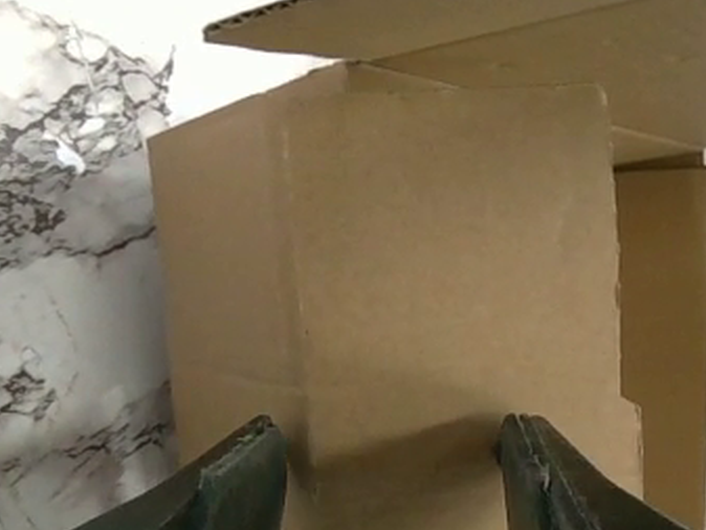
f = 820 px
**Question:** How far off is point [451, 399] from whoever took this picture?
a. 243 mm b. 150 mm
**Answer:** b

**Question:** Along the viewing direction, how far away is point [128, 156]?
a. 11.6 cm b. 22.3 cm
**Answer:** b

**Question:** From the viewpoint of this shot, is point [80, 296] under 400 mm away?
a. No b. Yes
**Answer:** b

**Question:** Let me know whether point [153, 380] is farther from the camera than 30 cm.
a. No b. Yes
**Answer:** a

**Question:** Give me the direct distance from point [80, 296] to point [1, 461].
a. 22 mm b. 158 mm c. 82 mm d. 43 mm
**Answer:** d

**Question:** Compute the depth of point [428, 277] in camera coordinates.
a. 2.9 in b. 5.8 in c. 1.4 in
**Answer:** b

